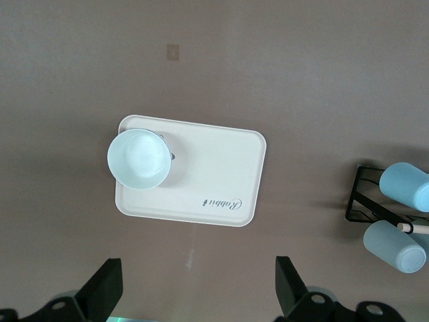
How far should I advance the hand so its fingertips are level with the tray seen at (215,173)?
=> It's 40.4 centimeters.
